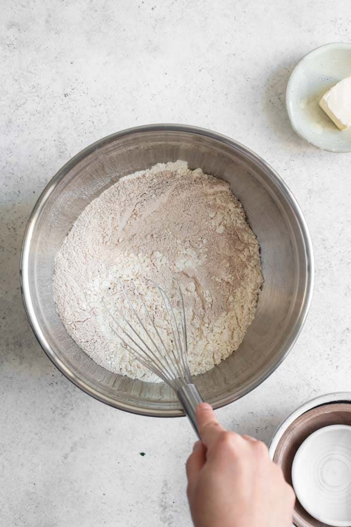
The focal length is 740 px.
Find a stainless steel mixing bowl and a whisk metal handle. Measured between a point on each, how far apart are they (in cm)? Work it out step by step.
Stainless steel mixing bowl: pixel (261, 217), depth ≈ 73.7 cm
Whisk metal handle: pixel (190, 402), depth ≈ 61.2 cm
Difference across the image ≈ 17.8 cm
Depth difference = 73.7 - 61.2 = 12.5 cm
Total distance = √(difference across the image² + depth difference²) = √(17.8² + 12.5²) = 21.8 cm
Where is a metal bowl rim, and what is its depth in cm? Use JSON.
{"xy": [89, 151], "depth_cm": 68.1}
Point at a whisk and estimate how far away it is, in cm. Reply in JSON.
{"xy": [159, 345], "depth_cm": 75.0}
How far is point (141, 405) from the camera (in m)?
0.689
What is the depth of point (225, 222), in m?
0.759
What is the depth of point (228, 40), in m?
0.784
